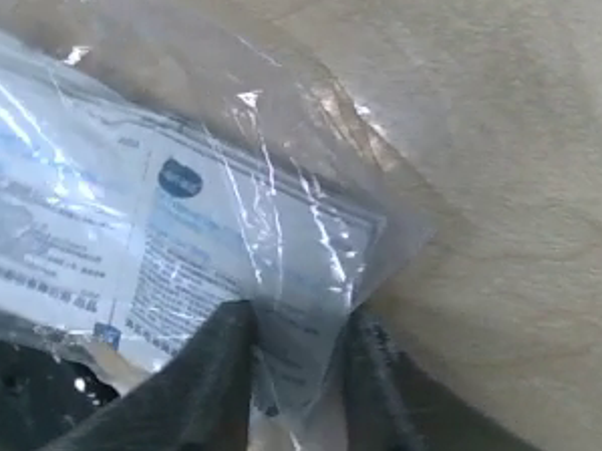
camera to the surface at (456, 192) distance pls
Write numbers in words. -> Fourteen centimetres
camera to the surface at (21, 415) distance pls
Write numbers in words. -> Eighteen centimetres
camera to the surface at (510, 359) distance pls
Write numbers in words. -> Fourteen centimetres
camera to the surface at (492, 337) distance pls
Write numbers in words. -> Fourteen centimetres
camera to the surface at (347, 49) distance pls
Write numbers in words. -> Fifteen centimetres
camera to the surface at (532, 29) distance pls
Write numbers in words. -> Fourteen centimetres
